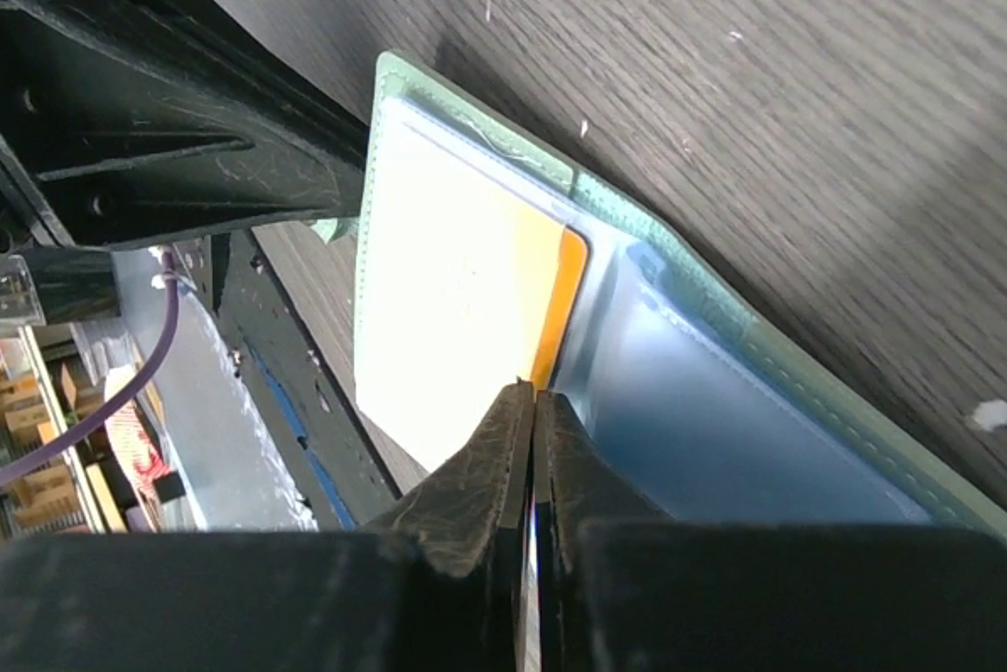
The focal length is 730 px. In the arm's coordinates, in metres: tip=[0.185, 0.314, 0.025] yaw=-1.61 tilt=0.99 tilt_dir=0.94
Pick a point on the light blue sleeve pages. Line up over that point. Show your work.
Light blue sleeve pages: at (737, 401)
Going straight down, the gripper lands at: (578, 383)
Gap right in the image ~ 0.043 m
Gap up in the image ~ 0.016 m, ignoring height (the point only appears below the landing spot because of the viewpoint)
Image right, in the arm's axes = (cos(yaw), sin(yaw)) = (cos(-1.61), sin(-1.61)) = (-0.039, -0.999)
Image up, in the arm's axes = (-sin(yaw), cos(yaw)) = (0.999, -0.039)
Move = gap right * image right + gap up * image up = 0.043 * (-0.039, -0.999) + 0.016 * (0.999, -0.039) = (0.014, -0.044) m
Goal = tip + move = (0.185, 0.314) + (0.014, -0.044) = (0.199, 0.270) m
Distance to move = sqrt(0.014**2 + (-0.044)**2) = 0.046 m
Lined up already (within 0.02 m)? 0.046 >= 0.02, so no
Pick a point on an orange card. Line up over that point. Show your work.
Orange card: at (562, 308)
Going straight down, the gripper lands at: (578, 383)
Gap right in the image ~ 0.004 m
Gap up in the image ~ 0.021 m
Image right, in the arm's axes = (cos(yaw), sin(yaw)) = (cos(-1.61), sin(-1.61)) = (-0.039, -0.999)
Image up, in the arm's axes = (-sin(yaw), cos(yaw)) = (0.999, -0.039)
Move = gap right * image right + gap up * image up = 0.004 * (-0.039, -0.999) + 0.021 * (0.999, -0.039) = (0.021, -0.005) m
Goal = tip + move = (0.185, 0.314) + (0.021, -0.005) = (0.206, 0.309) m
Distance to move = sqrt(0.021**2 + (-0.005)**2) = 0.022 m
Lined up already (within 0.02 m)? 0.022 >= 0.02, so no
